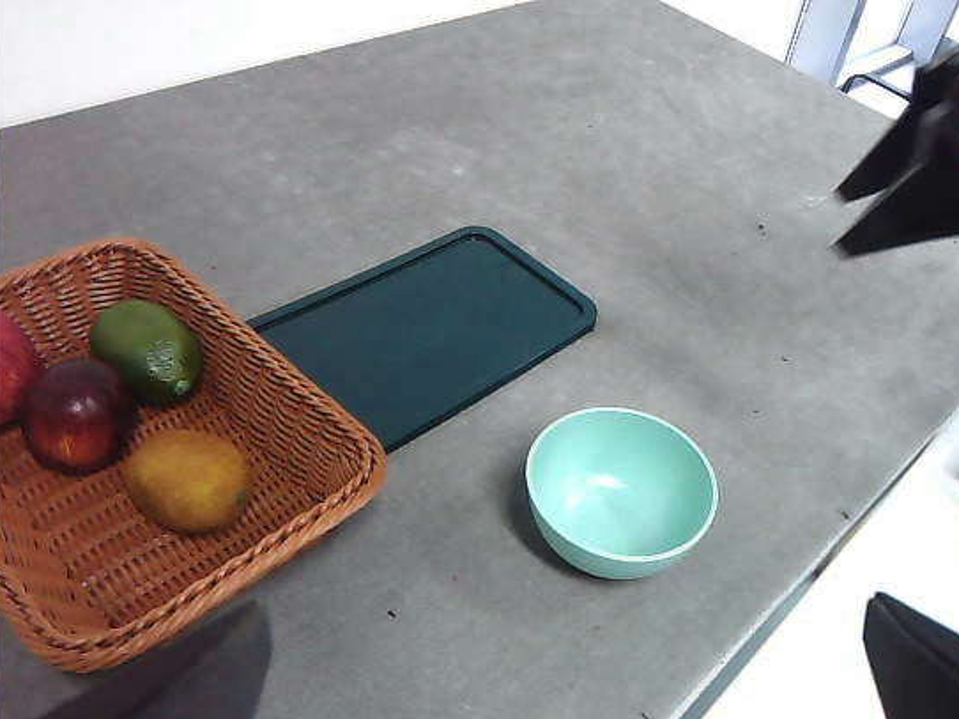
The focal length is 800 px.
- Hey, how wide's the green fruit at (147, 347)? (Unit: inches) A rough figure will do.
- 2in
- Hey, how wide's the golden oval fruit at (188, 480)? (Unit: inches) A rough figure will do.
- 3in
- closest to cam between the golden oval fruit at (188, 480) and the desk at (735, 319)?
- The golden oval fruit
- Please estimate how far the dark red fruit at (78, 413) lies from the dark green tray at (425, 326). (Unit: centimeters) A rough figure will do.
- 25cm
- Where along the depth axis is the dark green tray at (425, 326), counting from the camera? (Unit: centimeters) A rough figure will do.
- 64cm
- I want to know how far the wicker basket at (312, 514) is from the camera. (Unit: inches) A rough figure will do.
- 17in
